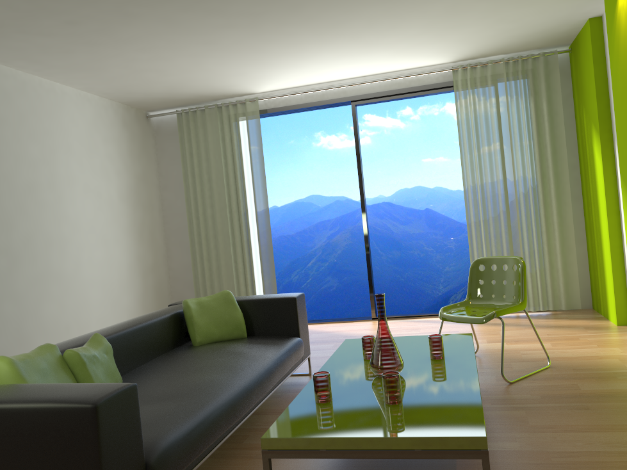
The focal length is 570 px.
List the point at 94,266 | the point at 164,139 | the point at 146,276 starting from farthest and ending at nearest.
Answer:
the point at 164,139
the point at 146,276
the point at 94,266

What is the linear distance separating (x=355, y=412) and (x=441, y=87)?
4.50m

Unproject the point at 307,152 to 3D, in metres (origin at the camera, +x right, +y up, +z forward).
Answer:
(-0.14, 1.82, 12.42)

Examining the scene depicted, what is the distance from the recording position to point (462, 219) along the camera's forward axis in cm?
1196

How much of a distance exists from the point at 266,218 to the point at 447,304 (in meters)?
6.88

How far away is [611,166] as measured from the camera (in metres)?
4.81

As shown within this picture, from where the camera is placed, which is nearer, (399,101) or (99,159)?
(99,159)

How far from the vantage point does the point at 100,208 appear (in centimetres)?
566

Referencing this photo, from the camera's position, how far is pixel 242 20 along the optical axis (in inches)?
162

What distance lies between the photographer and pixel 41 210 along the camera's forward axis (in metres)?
4.85

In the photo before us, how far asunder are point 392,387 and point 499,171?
3.96m

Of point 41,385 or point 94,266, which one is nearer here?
point 41,385

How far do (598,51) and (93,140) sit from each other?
15.5 ft

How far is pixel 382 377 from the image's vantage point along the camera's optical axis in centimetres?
236

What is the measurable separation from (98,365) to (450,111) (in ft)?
34.4

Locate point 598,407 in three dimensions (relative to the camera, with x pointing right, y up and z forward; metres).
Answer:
(1.51, -0.92, 3.01)

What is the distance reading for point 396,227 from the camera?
40.4 ft

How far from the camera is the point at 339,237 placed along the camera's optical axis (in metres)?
12.5

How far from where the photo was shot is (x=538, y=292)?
573 cm

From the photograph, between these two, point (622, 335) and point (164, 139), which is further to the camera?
point (164, 139)

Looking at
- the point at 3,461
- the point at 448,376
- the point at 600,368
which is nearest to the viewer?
the point at 3,461

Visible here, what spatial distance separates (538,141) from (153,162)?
14.0 feet

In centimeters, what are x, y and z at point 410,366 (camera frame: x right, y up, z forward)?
(49, -67, 289)
